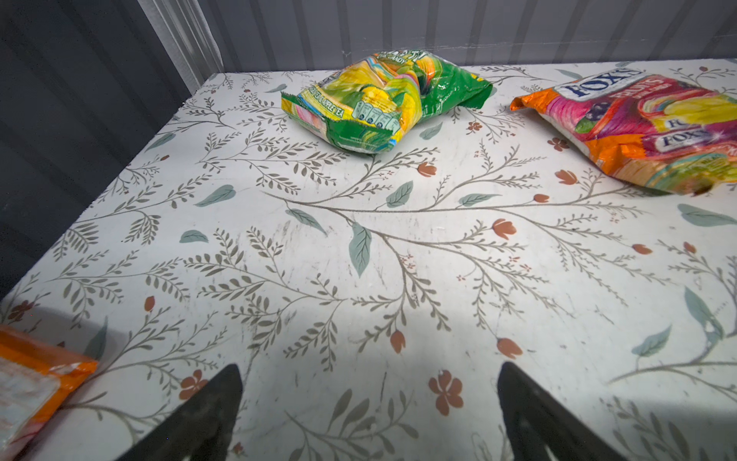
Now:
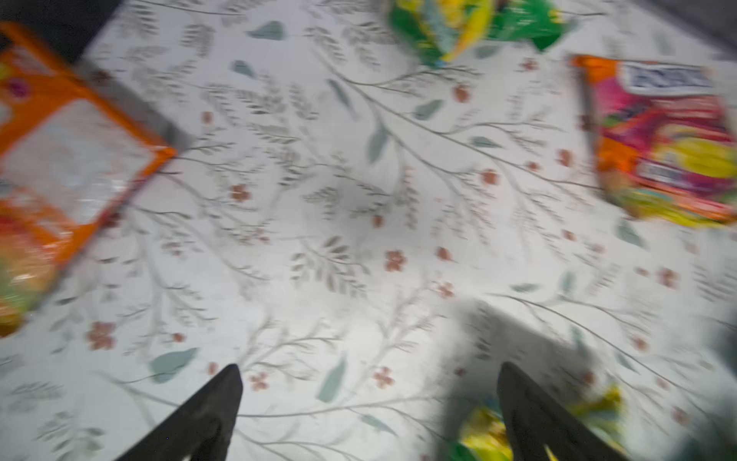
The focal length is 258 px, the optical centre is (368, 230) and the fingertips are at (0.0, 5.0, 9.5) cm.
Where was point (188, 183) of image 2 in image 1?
[113, 406]
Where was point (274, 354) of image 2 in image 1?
out of view
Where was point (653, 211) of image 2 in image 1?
[716, 173]
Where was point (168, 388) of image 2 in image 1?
out of view
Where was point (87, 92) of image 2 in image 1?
out of view
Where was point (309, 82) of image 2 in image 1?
[267, 220]
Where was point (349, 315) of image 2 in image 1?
out of view
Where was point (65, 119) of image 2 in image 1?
out of view
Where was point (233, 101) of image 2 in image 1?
[182, 272]
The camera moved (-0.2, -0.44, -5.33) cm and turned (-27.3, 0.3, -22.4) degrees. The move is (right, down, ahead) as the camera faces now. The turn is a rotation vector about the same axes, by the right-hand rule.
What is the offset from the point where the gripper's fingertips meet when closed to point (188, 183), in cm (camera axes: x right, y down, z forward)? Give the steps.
Same point in image 1: (113, 406)
Lens distortion: small
Corrected for the turn = (113, 406) rotated by (27.3, -0.3, 22.4) degrees = (115, 171)
Parallax in x = 115 − 188 = -73 px
Pixels from centre = 115 − 368 = -253 px
Depth = (focal length × move right − pixels from centre × move ahead) / parallax = (258 × (-0.2) − (-253) × (-5.33)) / (-73) = (-51.6 − 1348.49) / (-73) = -1400.09 / (-73) = 19.2 cm
Right of the camera ≈ -13.4 cm
Down from the camera ≈ -3.3 cm
Offset = (right, down, depth) − fingertips = (-13.4, -3.3, 19.2) − (0.0, 5.0, 9.5) = (-13.4, -8.3, 9.7) cm
Is that point where the fingertips would close? no
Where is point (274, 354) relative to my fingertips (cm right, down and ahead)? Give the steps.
Same point in image 1: out of view, so can't triangulate
Depth by eye ≈ 18.2 cm
Right of the camera ≈ -6.6 cm
Down from the camera ≈ 8.2 cm
Offset = (right, down, depth) − fingertips = (-6.6, 8.2, 18.2) − (0.0, 5.0, 9.5) = (-6.6, 3.2, 8.7) cm
Is that point where the fingertips would close? no
